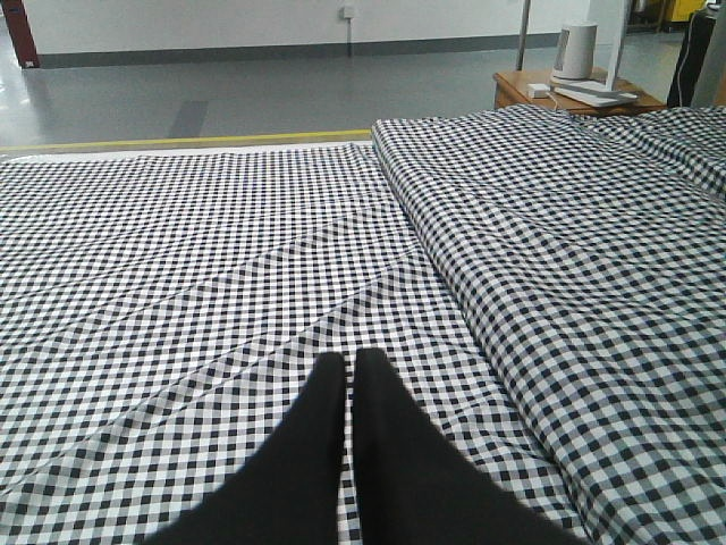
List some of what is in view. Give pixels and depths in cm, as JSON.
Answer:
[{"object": "gingham bed", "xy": [170, 249], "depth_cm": 102.3}]

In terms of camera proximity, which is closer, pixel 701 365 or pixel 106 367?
pixel 701 365

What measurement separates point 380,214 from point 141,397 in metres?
0.58

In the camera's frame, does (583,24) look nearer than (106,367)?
No

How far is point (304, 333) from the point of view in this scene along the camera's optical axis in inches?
31.27

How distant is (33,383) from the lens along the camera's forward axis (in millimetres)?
728

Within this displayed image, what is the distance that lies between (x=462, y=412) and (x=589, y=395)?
0.15m

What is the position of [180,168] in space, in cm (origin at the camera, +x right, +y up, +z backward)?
(-41.6, 19.4, -136.2)

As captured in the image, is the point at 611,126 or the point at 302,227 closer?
the point at 302,227

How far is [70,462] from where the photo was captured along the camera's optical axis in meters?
0.61

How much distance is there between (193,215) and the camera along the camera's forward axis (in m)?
1.14

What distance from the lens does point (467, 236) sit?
888mm

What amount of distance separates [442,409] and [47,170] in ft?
3.79

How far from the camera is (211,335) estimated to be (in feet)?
2.64

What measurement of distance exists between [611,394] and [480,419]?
0.494 feet

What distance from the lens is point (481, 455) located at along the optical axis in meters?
0.61

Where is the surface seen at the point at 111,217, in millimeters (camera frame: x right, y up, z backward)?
(-489, 63, -1142)

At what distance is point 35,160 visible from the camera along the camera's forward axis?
1414 millimetres
